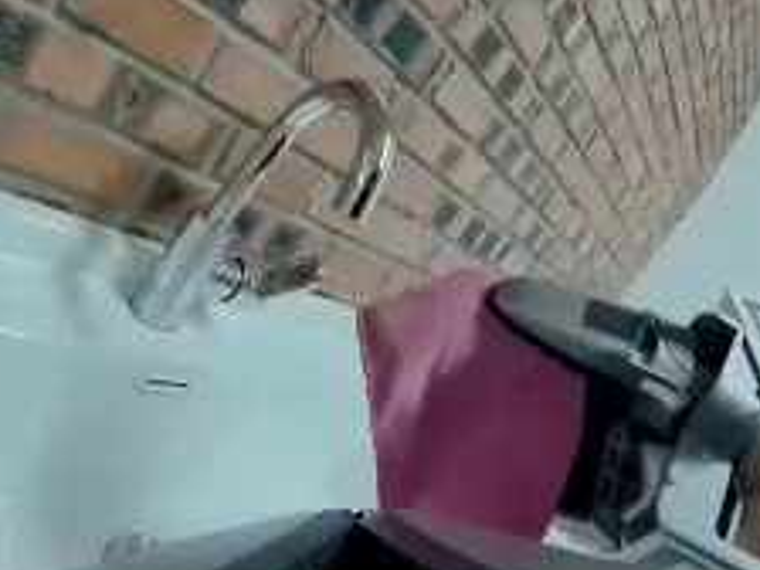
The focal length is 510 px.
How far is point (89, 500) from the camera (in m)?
0.35
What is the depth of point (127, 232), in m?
0.45
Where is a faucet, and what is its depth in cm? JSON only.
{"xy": [198, 259], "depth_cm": 41.0}
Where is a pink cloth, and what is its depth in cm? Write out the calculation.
Pixel: (476, 422)
Endpoints: (370, 421), (582, 395)
Span in the image = √((582 - 370)² + (421 - 395)²) = 214 px
True span ≈ 11.1 cm
Depth = focal length · true span / span in the image = 510 · 11.1 / 214 = 26.5 cm
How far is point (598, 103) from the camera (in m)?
0.76
